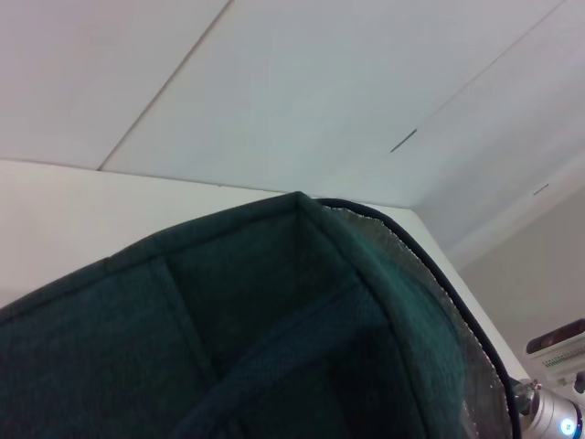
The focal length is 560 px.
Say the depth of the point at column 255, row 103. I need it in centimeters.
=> 49.5 cm
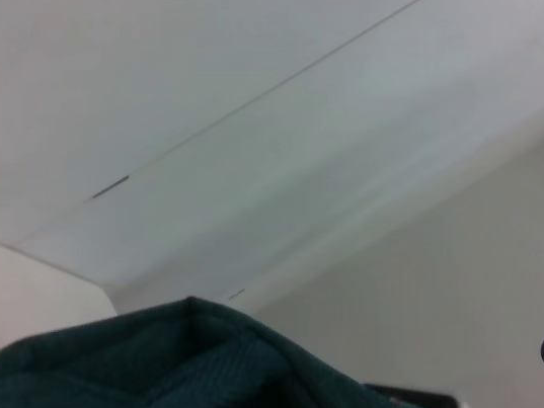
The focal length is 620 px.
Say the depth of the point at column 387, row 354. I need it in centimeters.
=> 141.7 cm
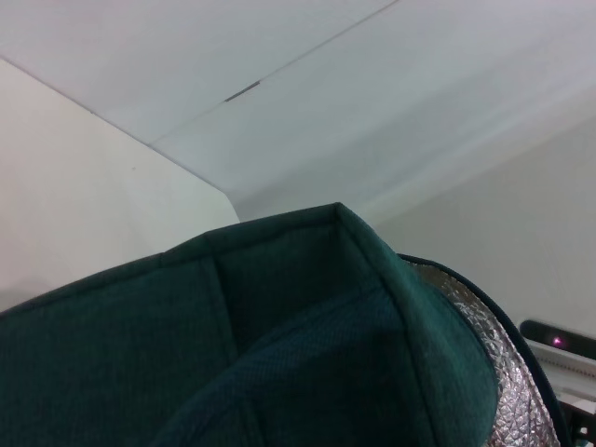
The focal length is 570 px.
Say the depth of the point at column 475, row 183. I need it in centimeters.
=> 139.5 cm
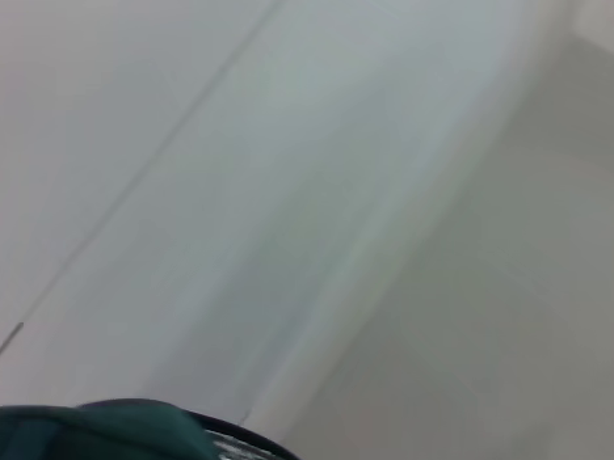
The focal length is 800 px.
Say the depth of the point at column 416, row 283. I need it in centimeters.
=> 148.8 cm
